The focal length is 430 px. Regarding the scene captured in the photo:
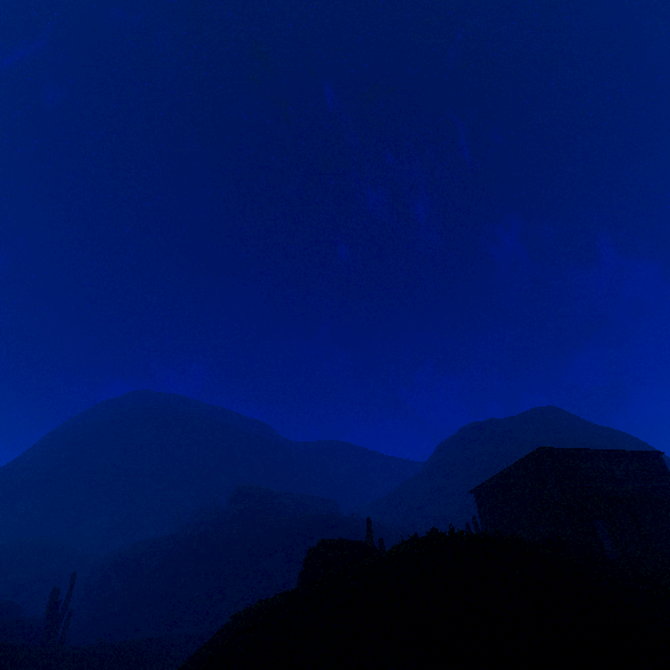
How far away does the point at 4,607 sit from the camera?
44.8 metres

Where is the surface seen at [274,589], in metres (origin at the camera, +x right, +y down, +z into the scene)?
(-5.48, 24.51, 44.60)

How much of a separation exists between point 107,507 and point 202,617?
4751 centimetres

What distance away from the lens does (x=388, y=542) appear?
51.5m

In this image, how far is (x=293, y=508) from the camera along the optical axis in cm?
6312

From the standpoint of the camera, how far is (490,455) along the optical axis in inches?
2593

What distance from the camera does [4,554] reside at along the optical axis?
6028cm

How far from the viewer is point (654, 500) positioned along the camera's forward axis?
75.2ft

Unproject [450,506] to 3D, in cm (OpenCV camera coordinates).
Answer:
(1696, 2430, 6237)

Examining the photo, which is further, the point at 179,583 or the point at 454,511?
the point at 454,511

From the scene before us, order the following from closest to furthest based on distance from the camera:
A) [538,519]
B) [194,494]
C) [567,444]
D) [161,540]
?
[538,519], [161,540], [567,444], [194,494]

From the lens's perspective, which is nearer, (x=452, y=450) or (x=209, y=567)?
(x=209, y=567)

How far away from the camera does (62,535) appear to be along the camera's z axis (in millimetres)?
75901

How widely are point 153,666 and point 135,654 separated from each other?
1.67 m

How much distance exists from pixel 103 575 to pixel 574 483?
53.5 metres

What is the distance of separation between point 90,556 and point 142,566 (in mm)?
15366

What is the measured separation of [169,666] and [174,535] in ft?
79.3

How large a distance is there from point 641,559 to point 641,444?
55603 mm

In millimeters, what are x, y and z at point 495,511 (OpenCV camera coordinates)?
(11014, 11772, 29013)

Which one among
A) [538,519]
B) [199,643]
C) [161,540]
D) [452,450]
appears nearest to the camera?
[538,519]

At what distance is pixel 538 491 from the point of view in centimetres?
2530

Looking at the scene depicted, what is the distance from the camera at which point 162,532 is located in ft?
248

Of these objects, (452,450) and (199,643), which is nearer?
(199,643)
